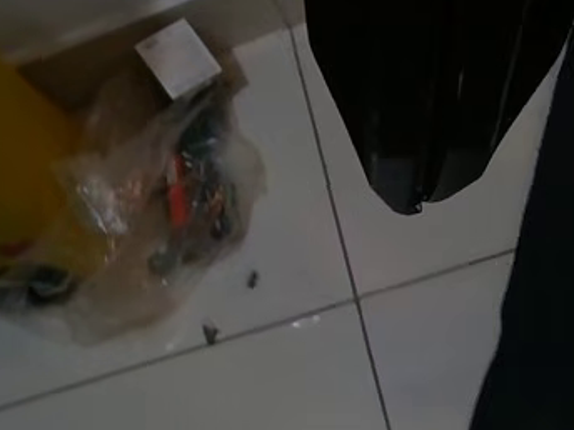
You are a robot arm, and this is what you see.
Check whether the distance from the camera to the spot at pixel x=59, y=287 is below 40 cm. No.
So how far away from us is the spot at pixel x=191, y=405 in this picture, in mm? 685 mm.
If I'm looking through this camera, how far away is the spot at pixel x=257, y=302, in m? 0.739 m.
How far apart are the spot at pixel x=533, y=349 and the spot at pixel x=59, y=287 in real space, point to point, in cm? 50.8 cm.
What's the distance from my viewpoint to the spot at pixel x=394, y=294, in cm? 69.1 cm.
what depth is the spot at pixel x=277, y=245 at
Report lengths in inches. 29.8 in.
